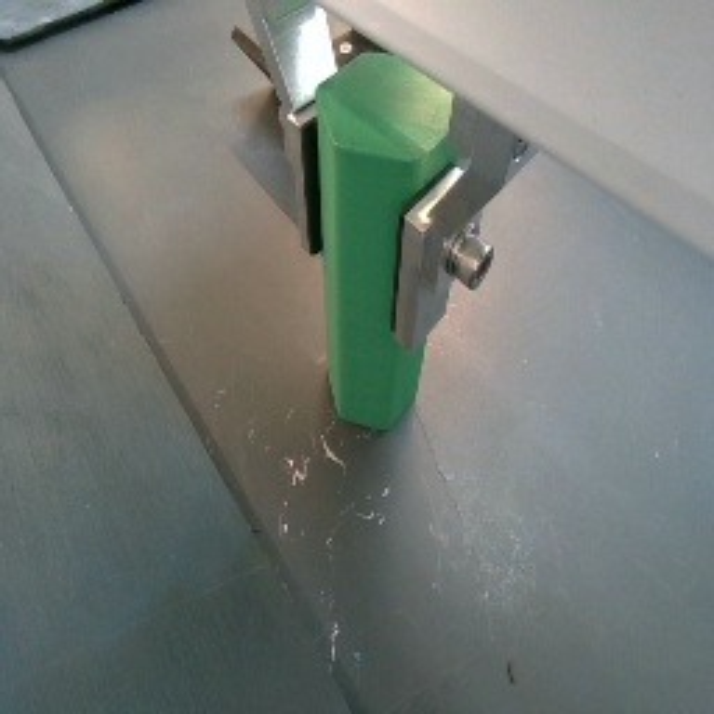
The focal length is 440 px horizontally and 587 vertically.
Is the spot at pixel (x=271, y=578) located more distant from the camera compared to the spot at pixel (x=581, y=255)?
No
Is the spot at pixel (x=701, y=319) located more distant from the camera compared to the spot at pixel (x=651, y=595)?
Yes
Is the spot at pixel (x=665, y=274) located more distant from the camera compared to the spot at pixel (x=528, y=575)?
Yes
